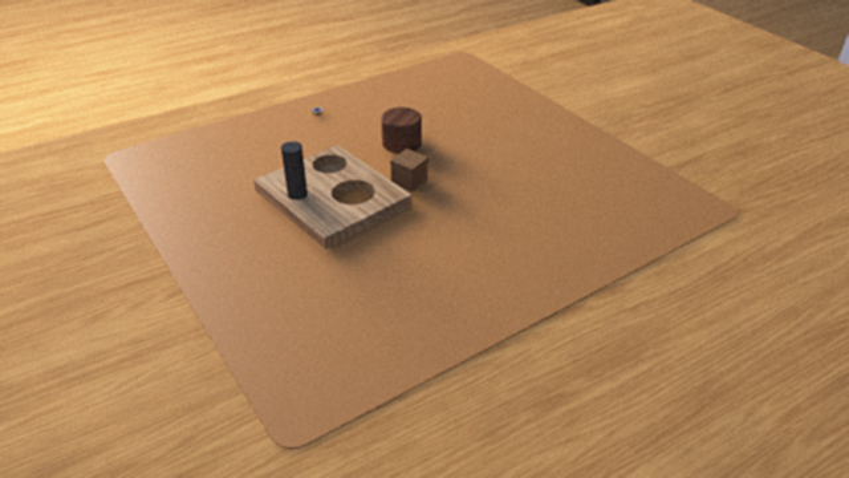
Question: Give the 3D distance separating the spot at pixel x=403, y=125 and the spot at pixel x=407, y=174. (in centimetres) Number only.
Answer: 6.3

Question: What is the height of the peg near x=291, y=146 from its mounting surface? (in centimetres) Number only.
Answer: 4.7

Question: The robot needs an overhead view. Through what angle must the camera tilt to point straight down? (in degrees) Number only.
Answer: 51

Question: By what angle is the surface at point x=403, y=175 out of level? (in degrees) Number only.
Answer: 90

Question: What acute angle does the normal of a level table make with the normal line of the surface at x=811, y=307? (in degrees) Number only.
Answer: 0

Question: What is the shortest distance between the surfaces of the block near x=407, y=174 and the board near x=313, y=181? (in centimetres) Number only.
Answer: 0.8

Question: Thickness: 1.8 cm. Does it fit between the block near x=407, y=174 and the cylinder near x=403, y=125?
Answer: yes

